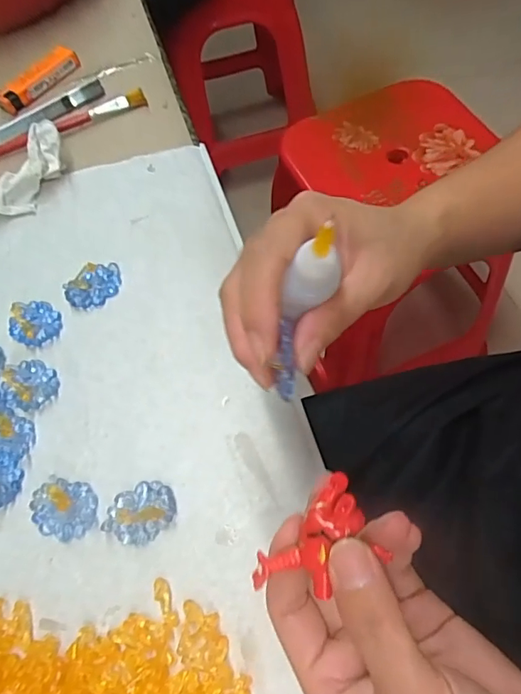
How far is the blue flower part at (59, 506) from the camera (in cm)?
25.1
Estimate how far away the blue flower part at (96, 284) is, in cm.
31.4
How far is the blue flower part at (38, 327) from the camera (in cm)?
30.6
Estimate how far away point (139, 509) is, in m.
0.246
